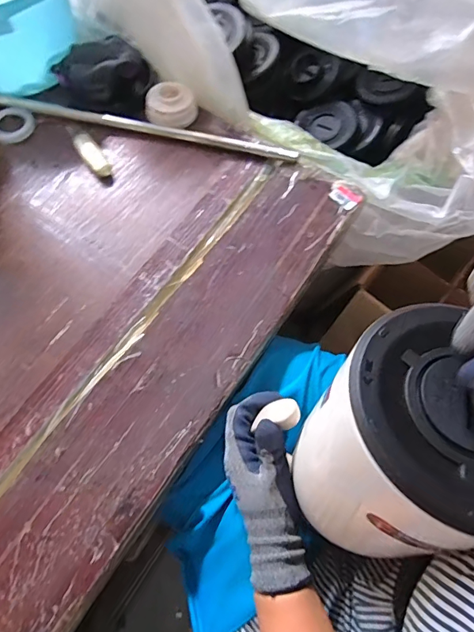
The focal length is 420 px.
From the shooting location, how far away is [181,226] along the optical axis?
52.5 centimetres

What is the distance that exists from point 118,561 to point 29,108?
0.577 metres

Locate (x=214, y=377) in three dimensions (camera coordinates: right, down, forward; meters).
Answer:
(-0.024, 0.064, 0.445)

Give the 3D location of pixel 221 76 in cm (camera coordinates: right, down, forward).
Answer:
(-2.2, -33.3, 58.8)

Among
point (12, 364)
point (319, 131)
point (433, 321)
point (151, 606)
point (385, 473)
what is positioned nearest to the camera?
point (385, 473)

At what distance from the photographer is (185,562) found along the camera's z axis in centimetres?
43.5

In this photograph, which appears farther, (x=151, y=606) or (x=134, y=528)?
(x=151, y=606)

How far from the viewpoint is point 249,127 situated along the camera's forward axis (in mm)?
612

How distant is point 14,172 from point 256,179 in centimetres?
31.9

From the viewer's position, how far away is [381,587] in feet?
1.185

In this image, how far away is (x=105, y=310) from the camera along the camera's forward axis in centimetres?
46.9

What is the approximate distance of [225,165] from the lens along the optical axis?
56.9 cm

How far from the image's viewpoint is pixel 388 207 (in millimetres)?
581

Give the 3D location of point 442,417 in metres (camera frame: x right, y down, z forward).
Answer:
(0.111, 0.055, 0.231)

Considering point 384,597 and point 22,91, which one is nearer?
point 384,597

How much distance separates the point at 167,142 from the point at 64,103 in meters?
0.150

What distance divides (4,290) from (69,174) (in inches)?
6.96

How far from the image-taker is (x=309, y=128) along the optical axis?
849 mm

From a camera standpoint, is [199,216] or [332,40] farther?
[332,40]

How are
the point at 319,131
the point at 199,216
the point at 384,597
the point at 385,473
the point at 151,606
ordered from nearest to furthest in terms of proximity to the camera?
1. the point at 385,473
2. the point at 384,597
3. the point at 199,216
4. the point at 319,131
5. the point at 151,606

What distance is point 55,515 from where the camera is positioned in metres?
0.383

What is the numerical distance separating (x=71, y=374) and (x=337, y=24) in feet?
1.865

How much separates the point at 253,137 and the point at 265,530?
49.0 cm
